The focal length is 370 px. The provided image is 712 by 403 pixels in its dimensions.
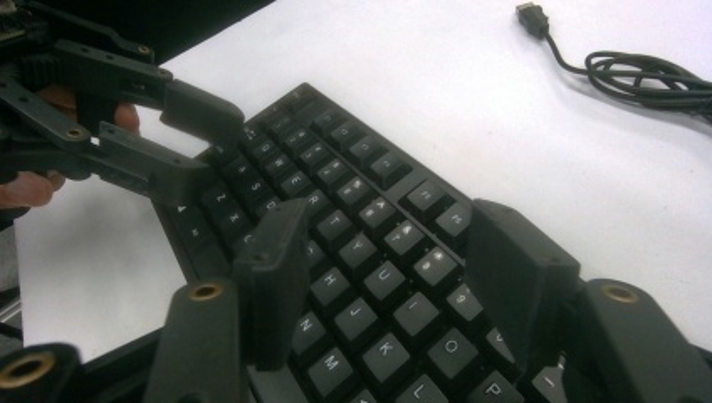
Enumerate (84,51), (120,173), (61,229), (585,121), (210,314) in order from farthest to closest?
(61,229) → (585,121) → (84,51) → (120,173) → (210,314)

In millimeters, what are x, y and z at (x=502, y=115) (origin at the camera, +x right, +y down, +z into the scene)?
(90, -52, 221)

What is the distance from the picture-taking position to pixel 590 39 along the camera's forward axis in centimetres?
24.5

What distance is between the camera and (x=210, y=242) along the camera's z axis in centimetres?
18.8

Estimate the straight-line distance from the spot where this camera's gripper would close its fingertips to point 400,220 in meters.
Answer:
0.059

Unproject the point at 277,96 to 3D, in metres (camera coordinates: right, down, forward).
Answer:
(-0.061, -0.082, 0.286)

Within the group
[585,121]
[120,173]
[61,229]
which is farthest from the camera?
[61,229]

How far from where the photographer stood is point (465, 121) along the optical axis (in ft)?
0.738

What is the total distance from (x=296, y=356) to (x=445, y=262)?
0.070 metres

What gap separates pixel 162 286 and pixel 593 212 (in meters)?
0.225

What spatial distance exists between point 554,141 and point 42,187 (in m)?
0.262

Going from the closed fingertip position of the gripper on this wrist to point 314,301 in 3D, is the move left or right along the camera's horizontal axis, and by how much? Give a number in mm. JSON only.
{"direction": "left", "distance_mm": 26}

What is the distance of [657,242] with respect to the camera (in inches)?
6.14

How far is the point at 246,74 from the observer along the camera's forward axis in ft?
1.040

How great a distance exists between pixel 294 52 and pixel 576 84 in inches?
8.74

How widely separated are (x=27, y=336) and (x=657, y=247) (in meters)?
0.320

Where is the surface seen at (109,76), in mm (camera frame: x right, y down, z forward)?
(-121, -62, 179)

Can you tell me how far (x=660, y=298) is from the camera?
0.143 meters

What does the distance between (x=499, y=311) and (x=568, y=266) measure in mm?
21

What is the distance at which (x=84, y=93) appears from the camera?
186 mm

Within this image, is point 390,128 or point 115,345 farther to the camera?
point 390,128

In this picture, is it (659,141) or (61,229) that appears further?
(61,229)

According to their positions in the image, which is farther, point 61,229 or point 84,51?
point 61,229

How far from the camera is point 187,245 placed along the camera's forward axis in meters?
0.192

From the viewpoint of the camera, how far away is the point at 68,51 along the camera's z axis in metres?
0.168

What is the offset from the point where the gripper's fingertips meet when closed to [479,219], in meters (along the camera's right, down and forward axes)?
(0.023, -0.002, -0.019)

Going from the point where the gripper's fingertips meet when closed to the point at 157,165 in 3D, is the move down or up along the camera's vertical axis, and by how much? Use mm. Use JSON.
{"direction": "up", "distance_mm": 20}
